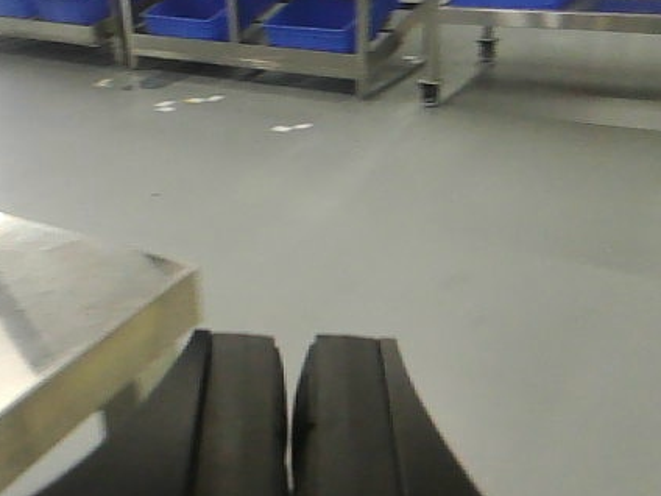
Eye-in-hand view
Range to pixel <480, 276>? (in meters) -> Depth: 1.837 meters.
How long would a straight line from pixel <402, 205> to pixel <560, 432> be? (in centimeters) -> The distance is about 89.8 centimeters.
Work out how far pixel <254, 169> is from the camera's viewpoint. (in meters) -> The camera is 2.414 meters from pixel <254, 169>.
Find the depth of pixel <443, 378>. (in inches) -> It's 60.5 inches away.
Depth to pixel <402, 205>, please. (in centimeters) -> It's roughly 215.7 centimeters from the lens.
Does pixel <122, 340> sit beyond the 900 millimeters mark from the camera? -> no
